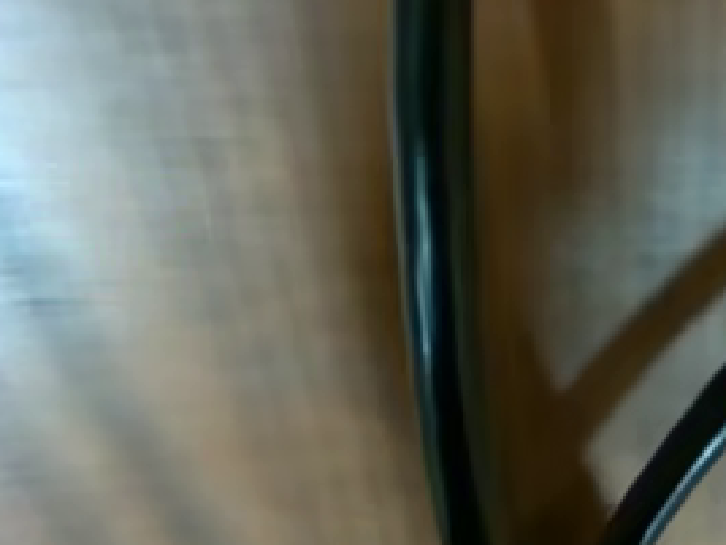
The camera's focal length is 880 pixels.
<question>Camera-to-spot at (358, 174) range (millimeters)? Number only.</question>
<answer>69</answer>
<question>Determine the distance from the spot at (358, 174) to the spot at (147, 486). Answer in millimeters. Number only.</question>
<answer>39</answer>
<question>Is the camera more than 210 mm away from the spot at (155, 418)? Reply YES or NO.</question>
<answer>NO.</answer>
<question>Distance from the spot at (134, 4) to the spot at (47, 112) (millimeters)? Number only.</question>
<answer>11</answer>
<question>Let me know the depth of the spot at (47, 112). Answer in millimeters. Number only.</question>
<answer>70</answer>
